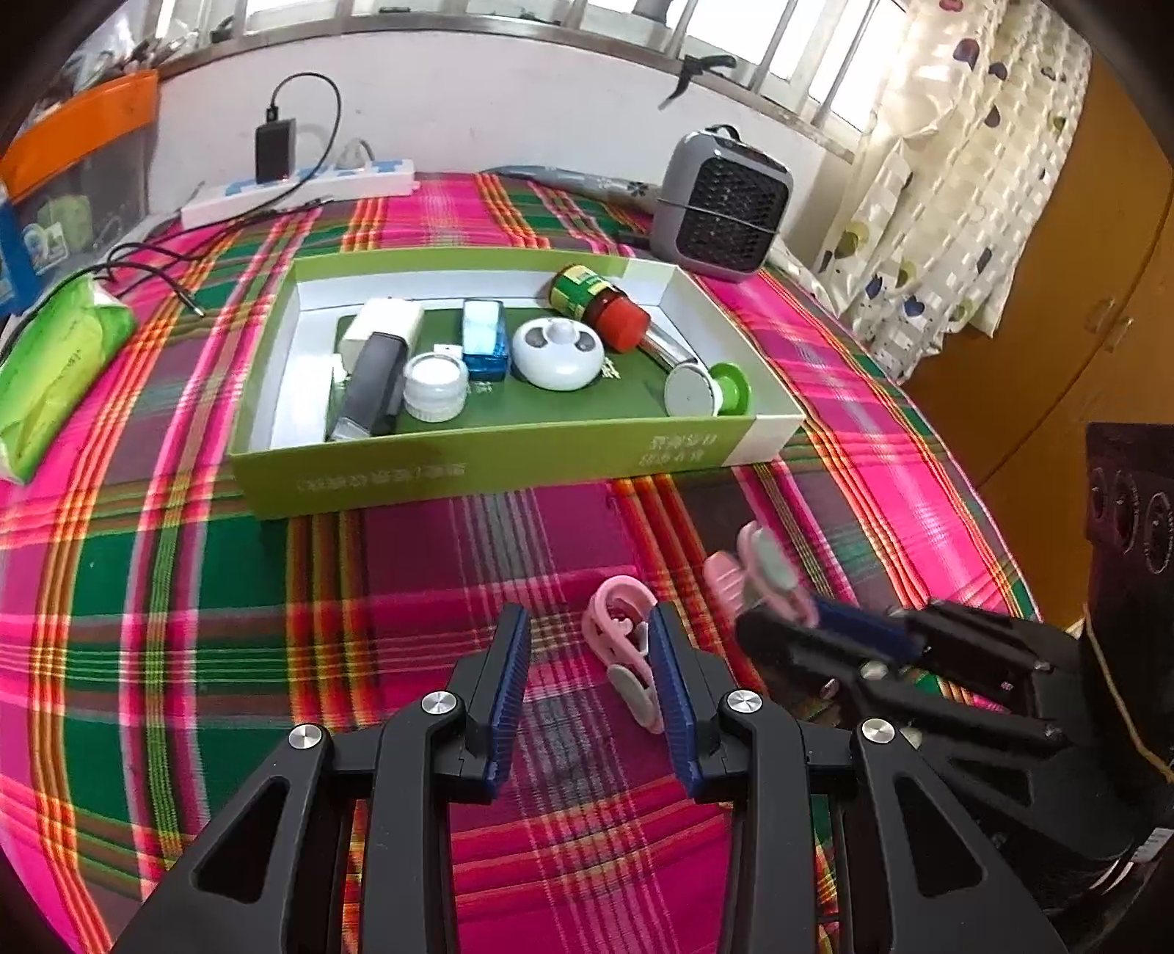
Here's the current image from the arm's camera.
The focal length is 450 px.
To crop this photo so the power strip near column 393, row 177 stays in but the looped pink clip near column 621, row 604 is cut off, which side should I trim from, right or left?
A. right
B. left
A. right
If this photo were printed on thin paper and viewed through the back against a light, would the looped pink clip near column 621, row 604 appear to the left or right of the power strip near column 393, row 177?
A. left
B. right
A. left
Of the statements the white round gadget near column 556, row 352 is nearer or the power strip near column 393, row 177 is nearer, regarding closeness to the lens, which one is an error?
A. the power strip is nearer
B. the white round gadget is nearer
A. the power strip is nearer
